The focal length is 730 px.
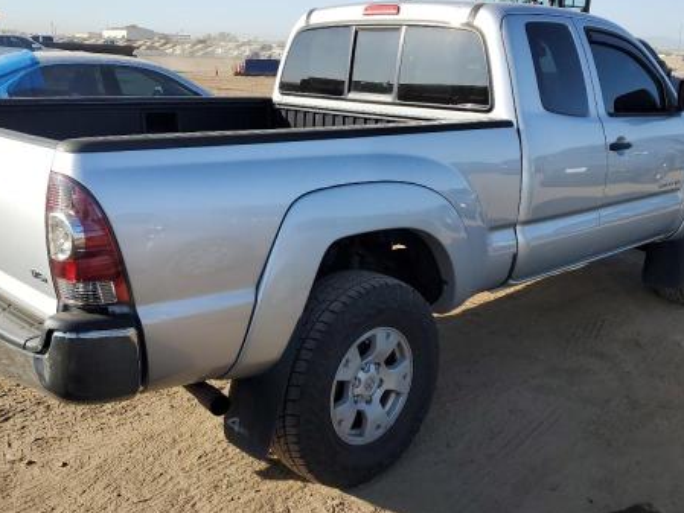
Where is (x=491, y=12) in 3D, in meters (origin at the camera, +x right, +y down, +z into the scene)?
(0.77, -1.26, 3.78)

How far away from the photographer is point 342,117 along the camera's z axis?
15.0 feet

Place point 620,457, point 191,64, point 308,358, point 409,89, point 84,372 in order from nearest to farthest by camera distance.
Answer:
point 84,372 < point 308,358 < point 620,457 < point 409,89 < point 191,64

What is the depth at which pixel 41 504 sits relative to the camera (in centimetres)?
292

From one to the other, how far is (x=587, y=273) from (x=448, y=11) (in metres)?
3.18

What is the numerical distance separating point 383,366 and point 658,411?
68.6 inches

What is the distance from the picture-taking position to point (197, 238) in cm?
236

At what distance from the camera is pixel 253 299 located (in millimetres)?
2565

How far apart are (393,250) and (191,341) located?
142cm

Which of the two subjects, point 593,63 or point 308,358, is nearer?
point 308,358

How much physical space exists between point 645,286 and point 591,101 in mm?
2266

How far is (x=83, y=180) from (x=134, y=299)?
1.32ft

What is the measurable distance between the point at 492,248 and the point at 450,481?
1.12 metres

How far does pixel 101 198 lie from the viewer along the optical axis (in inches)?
85.5

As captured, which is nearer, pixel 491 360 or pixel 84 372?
pixel 84 372

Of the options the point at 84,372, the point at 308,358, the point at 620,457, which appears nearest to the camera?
the point at 84,372

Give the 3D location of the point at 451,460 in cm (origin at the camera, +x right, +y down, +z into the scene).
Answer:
(51, 95, 340)

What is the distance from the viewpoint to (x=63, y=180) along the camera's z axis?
7.13 ft

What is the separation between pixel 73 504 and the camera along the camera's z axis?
9.62 ft

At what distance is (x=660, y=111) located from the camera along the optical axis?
476cm

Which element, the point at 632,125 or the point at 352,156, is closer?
the point at 352,156

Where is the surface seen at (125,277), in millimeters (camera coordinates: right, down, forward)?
(-673, 66, 2252)

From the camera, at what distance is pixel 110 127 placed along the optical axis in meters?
4.27
